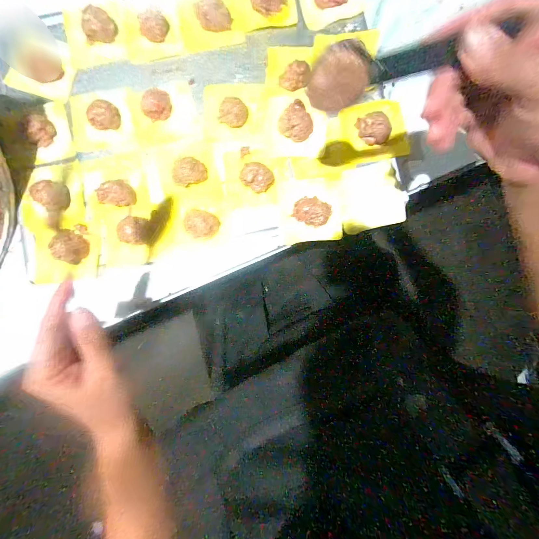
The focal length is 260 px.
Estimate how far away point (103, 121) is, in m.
0.30
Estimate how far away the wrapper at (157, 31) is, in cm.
32.3
